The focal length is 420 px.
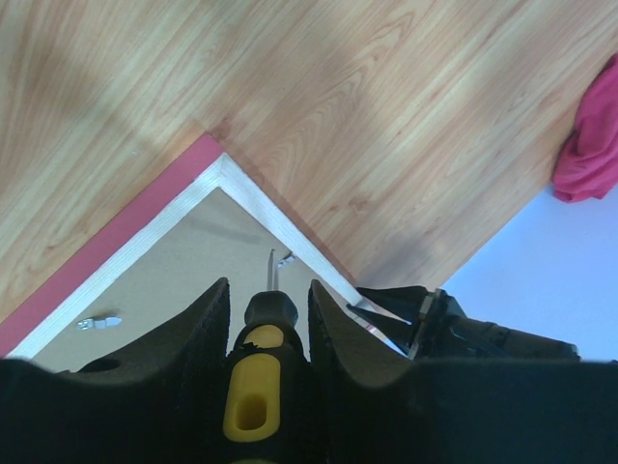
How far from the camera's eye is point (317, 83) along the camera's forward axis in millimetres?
234

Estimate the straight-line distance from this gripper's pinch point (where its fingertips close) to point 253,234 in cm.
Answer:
13.3

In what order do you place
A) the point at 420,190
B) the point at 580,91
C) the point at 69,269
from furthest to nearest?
the point at 580,91, the point at 420,190, the point at 69,269

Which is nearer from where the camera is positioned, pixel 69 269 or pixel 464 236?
pixel 69 269

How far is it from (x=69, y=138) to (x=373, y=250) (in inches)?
12.87

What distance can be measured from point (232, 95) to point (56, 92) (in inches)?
3.11

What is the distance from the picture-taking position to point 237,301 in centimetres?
32.2

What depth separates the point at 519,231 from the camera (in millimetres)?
719

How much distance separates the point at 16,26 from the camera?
132 mm

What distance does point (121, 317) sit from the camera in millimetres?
249

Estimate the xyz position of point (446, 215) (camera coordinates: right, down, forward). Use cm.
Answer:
(16.3, -2.0, 50.3)

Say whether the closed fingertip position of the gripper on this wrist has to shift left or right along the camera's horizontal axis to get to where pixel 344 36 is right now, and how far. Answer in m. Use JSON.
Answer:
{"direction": "right", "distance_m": 0.033}

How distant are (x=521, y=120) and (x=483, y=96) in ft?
0.377

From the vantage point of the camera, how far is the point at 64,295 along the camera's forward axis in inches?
8.18

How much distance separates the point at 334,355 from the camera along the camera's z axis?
0.260 ft

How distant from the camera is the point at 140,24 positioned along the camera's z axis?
0.156 metres

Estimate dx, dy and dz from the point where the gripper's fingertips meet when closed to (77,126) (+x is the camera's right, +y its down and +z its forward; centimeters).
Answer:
(-8.2, -6.3, 1.8)

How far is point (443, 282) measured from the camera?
710mm

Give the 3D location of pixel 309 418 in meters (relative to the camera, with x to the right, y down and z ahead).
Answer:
(0.000, 0.041, 0.091)

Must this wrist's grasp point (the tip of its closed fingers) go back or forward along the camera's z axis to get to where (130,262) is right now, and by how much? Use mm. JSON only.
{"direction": "forward", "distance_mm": 68}

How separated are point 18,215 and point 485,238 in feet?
2.114

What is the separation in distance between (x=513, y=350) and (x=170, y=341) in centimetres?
36.6

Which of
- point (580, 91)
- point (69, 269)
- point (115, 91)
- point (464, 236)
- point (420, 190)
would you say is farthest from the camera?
point (464, 236)

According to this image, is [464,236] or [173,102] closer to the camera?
[173,102]

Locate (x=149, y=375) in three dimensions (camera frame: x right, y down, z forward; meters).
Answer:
(-0.024, 0.021, 0.060)

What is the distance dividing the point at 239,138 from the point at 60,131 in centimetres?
9.0

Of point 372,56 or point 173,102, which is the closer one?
point 173,102
